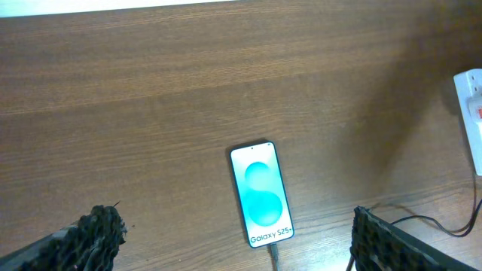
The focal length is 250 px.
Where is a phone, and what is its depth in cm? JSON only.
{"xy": [268, 223], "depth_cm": 38.5}
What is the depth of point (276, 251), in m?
0.390
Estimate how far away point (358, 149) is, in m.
0.436
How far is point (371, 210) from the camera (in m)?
0.429
